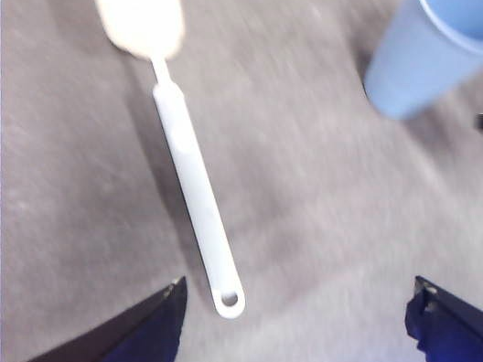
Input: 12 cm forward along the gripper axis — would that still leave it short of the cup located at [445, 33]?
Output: yes
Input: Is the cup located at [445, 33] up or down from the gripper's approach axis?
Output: up
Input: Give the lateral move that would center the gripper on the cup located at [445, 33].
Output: 93 mm to the right
